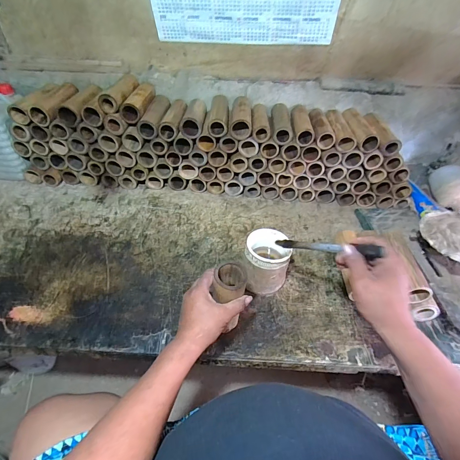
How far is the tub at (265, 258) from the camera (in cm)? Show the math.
Opposite edges: (268, 228), (268, 295)
Actual span parallel to the image plane: about 15.2 cm
Span in the image = 295 - 228 = 67 px
Focal length: about 290 px
Distance from the camera = focal length * actual span / span in the image = 290 * 15.2 / 67 = 65.8 cm
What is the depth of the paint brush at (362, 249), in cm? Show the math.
Opposite edges: (276, 244), (384, 250)
Actual span parallel to the image plane: about 17.4 cm
Span in the image = sqrt((384 - 276)^2 + (250 - 244)^2) = 108 px
Distance from the camera = focal length * actual span / span in the image = 290 * 17.4 / 108 = 46.7 cm
